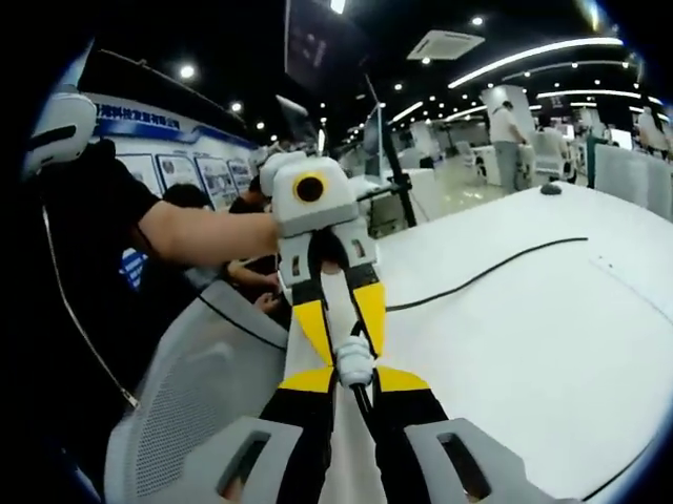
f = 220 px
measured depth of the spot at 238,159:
331.2cm
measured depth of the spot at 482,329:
24.6cm
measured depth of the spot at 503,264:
34.2cm
